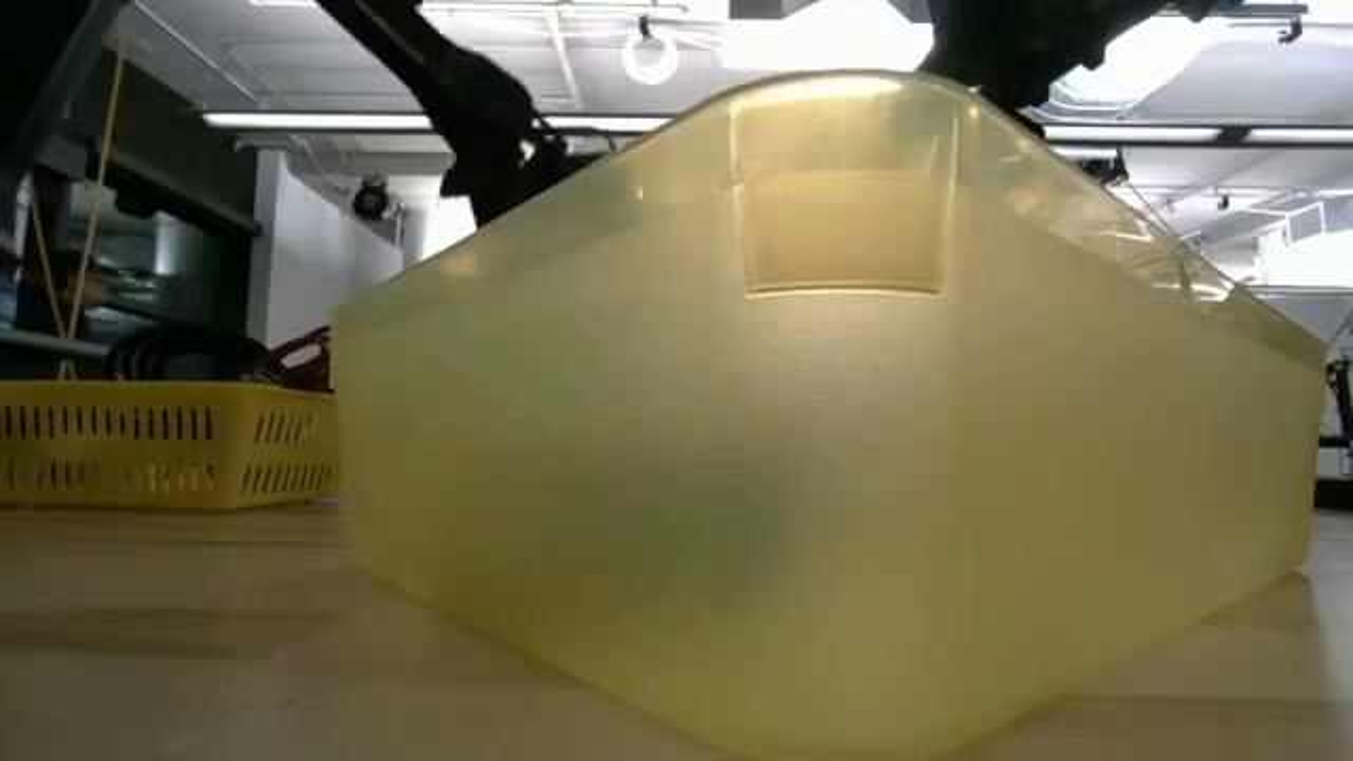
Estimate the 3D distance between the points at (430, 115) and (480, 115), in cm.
5.8
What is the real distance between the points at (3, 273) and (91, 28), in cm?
16.0
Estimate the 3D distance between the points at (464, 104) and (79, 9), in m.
0.223
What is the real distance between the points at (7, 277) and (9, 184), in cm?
5.5
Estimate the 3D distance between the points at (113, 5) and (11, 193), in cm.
13.5
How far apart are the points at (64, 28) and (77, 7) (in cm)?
1.6
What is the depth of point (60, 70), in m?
0.411
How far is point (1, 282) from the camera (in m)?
0.407
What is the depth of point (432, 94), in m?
0.513
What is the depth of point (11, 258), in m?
0.413
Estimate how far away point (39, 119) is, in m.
0.410
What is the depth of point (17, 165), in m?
0.409
